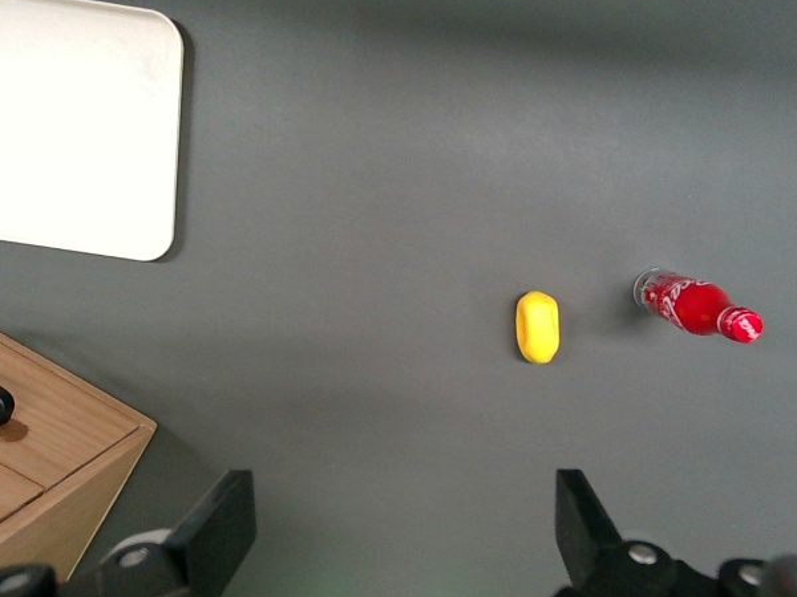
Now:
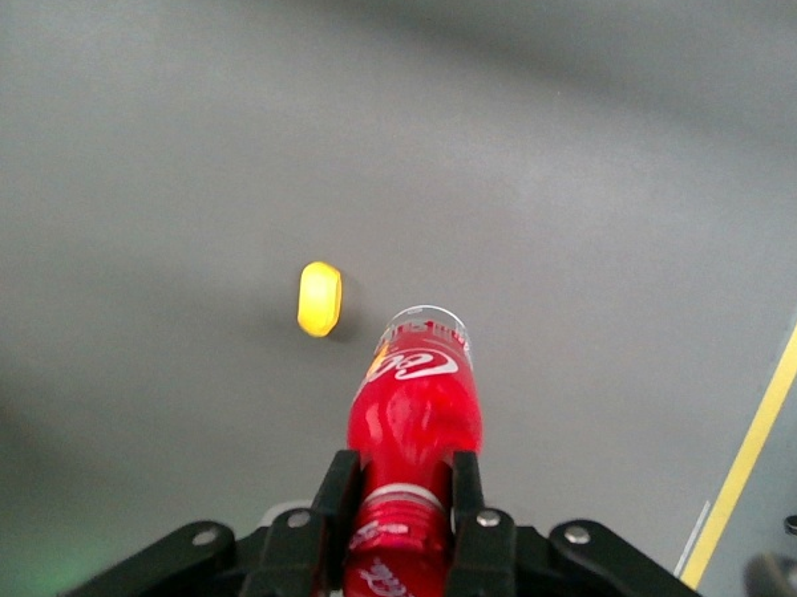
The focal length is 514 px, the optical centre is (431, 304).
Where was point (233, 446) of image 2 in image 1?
[461, 485]
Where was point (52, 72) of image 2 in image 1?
[248, 158]
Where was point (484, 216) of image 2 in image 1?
[682, 217]
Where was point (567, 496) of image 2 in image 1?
out of view
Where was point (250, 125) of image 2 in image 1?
[443, 172]
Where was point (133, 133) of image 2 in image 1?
[331, 201]
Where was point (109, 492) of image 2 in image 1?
[346, 552]
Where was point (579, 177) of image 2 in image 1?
[771, 161]
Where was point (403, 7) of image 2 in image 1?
[578, 30]
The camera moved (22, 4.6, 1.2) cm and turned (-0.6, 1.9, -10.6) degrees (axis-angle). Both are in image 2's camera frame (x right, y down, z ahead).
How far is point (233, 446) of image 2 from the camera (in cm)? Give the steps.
Same point in image 1: (461, 485)
Lens distortion: small
Corrected for the turn = (461, 485) rotated by (0.6, -1.9, 10.6) degrees = (411, 480)
Shift in x = 411 - 233 = 178 px
Pixels from centre = 411 - 431 = -20 px
Depth = (focal length * move right - pixels from centre * move ahead) / shift = (514 * 22 - (-20) * 1.2) / 178 = (11308 - (-24)) / 178 = 11332 / 178 = 63.7 cm
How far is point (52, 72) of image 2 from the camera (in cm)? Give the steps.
Same point in image 1: (248, 158)
Lens distortion: small
Corrected for the turn = (248, 158) rotated by (0.6, -1.9, 10.6) degrees = (259, 117)
Shift in x = 259 - 52 = 207 px
Pixels from centre = 259 - 431 = -172 px
Depth = (focal length * move right - pixels from centre * move ahead) / shift = (514 * 22 - (-172) * 1.2) / 207 = (11308 - (-206.4)) / 207 = 11514.4 / 207 = 55.6 cm
